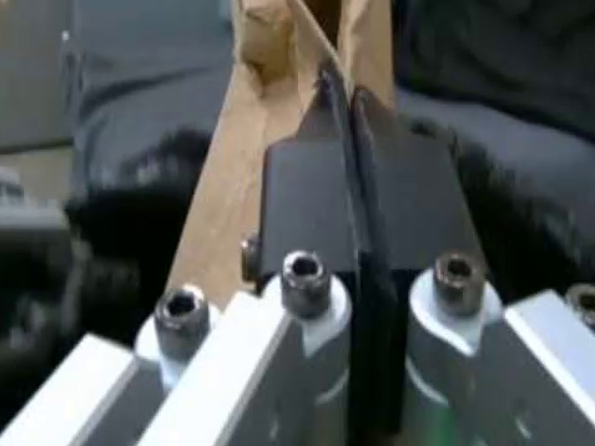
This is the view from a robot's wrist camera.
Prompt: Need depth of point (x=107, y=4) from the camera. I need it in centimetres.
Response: 158.2 cm

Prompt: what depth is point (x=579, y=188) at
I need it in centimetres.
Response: 63.5 cm

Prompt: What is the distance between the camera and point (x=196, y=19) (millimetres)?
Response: 1629 mm

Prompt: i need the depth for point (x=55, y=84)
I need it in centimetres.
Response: 173.1 cm

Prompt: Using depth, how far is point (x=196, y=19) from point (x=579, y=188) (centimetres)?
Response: 120.7 cm

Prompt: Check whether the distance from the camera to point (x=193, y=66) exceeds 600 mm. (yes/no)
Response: yes

